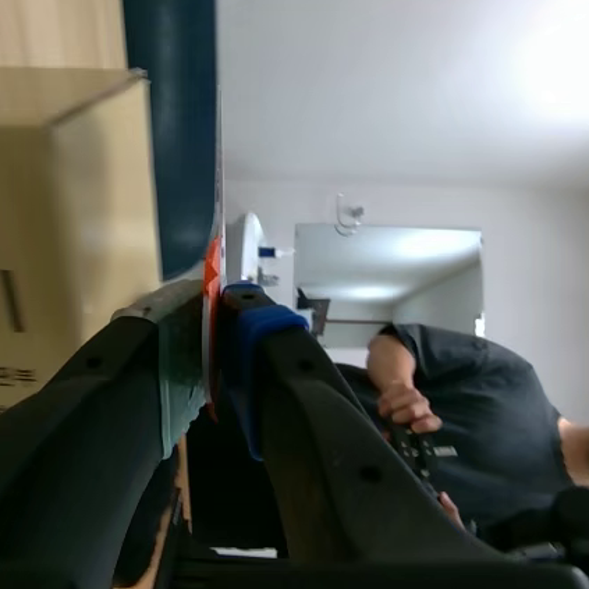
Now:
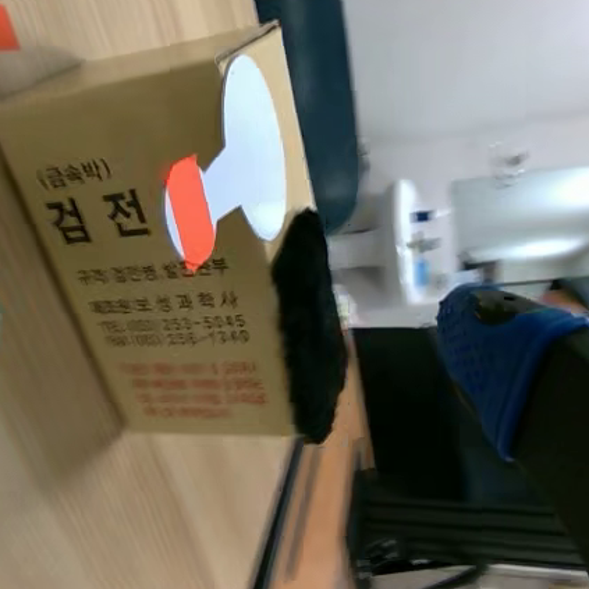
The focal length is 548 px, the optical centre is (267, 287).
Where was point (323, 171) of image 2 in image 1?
[175, 212]
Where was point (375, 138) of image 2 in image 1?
[234, 168]
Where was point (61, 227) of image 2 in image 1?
out of view
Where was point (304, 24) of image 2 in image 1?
[174, 54]
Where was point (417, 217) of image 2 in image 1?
[261, 253]
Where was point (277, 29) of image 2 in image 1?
[140, 81]
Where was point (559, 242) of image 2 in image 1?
[382, 289]
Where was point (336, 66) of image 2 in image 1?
[202, 104]
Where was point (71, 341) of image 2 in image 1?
out of view
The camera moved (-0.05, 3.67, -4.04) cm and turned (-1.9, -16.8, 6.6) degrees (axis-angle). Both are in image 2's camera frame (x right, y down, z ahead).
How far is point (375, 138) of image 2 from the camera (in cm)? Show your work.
Same point in image 1: (234, 168)
Lens distortion: small
With the camera's turn undone = (234, 168) rotated by (1.9, 16.8, -6.6) degrees = (382, 141)
Disparity in x = 382 − 375 = 7 px, too small to triangulate
Depth by eye ≈ 275.7 cm
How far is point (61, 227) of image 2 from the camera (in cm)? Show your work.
Same point in image 1: out of view, so can't triangulate
Depth by eye ≈ 23.4 cm
